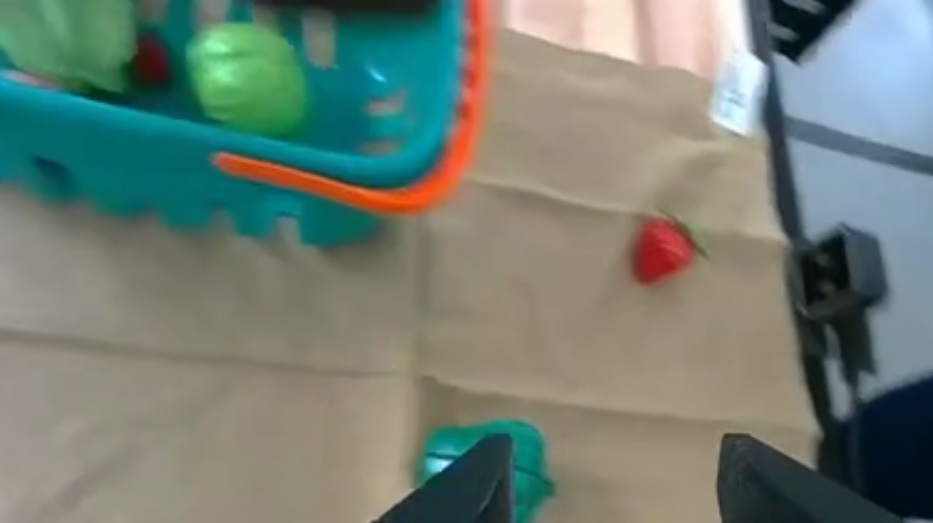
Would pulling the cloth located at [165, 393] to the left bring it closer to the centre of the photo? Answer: no
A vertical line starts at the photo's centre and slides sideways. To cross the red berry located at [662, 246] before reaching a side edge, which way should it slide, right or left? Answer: right
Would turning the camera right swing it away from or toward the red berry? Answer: toward
